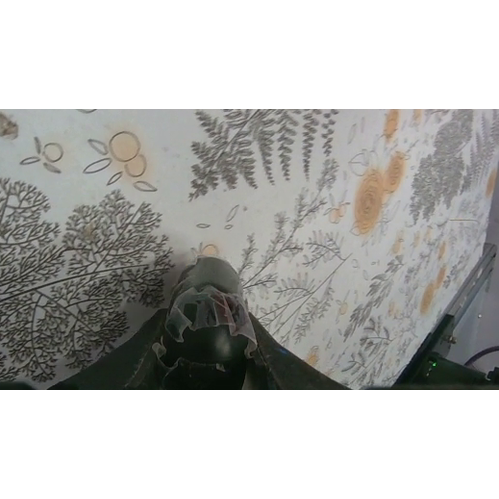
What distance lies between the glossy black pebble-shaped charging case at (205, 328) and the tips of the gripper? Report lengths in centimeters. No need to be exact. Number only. 5
